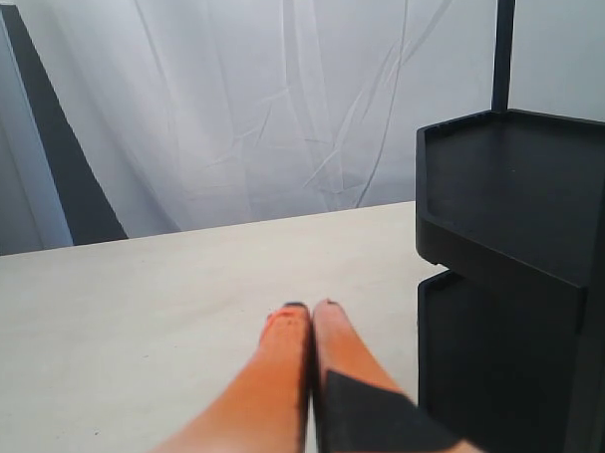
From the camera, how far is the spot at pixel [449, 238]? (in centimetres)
27.3 centimetres

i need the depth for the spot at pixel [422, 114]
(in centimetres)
76.7 centimetres

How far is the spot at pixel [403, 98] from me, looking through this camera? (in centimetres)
75.0 centimetres

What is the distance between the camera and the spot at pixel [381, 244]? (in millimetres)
629 millimetres

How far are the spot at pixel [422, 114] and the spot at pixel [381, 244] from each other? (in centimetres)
25.8 centimetres

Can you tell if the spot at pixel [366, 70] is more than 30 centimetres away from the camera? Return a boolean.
true

